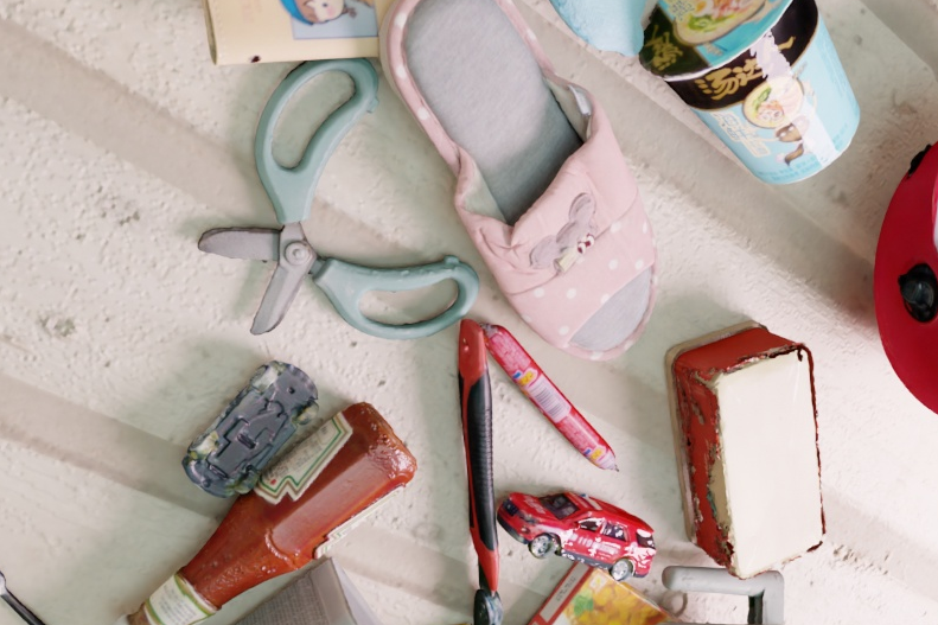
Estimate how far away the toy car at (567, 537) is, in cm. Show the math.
Edge pixels: (497, 508), (655, 552)
Physical span parallel to the image plane ≈ 11.4 cm
Span in the image = √((655 - 497)² + (552 - 508)²) = 164 px
Focal length ≈ 1090 px
Depth = focal length · physical span / span in the image = 1090 · 11.4 / 164 = 75.8 cm
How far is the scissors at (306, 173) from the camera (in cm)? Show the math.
Edge pixels: (297, 66), (449, 325)
Physical span parallel to the image plane ≈ 17.6 cm
Span in the image = √((449 - 297)² + (325 - 66)²) = 300 px
Depth = focal length · physical span / span in the image = 1090 · 17.6 / 300 = 63.9 cm
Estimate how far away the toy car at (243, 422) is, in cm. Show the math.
Edge pixels: (305, 372), (200, 488)
Physical span parallel to the image plane ≈ 9.2 cm
Span in the image = √((305 - 200)² + (488 - 372)²) = 156 px
Depth = focal length · physical span / span in the image = 1090 · 9.2 / 156 = 64.3 cm
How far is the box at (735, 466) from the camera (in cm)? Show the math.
Edge pixels: (735, 324), (766, 571)
Physical span parallel to the image plane ≈ 17.7 cm
Span in the image = √((766 - 735)² + (571 - 324)²) = 249 px
Depth = focal length · physical span / span in the image = 1090 · 17.7 / 249 = 77.5 cm
